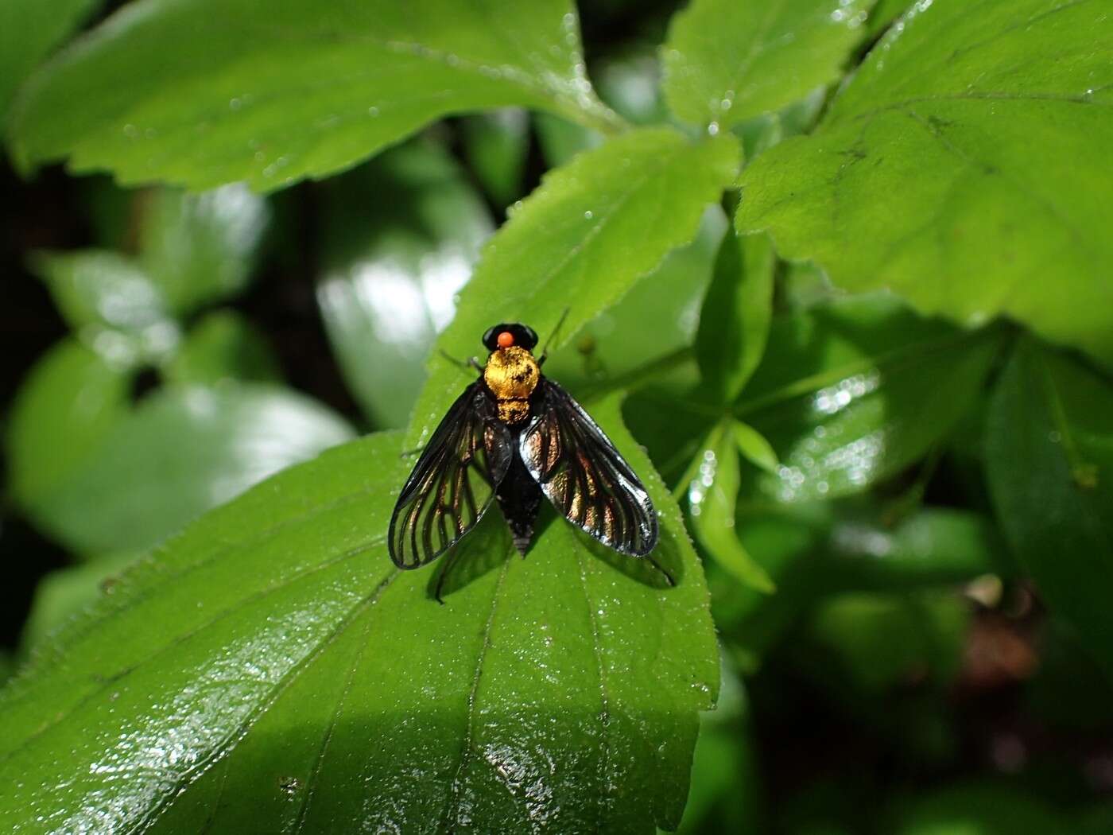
Operator: what's the real distance the black and gold fly @ (517, 464) to point (1073, 403)
Robot: 3.2 centimetres.
Operator: camera to point (194, 628) distance pls
Robot: 5.7 centimetres.
Operator: Distance of the black and gold fly @ (517, 464) from the lens?
Robot: 6.2 centimetres.
Operator: What's the distance from my viewpoint to point (614, 504)?
Robot: 5.7 centimetres.
Operator: Can you measure point (194, 628) to the green leaf @ (581, 246)?
Robot: 2.5 centimetres.
Operator: Depth reading at the green leaf @ (581, 246)?
Robot: 5.8 centimetres.
